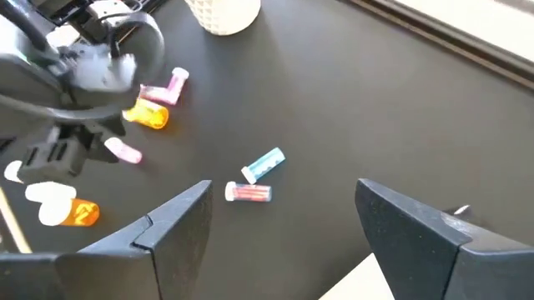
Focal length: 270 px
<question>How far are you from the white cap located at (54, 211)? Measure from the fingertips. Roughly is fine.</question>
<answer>Roughly 43 centimetres.</answer>
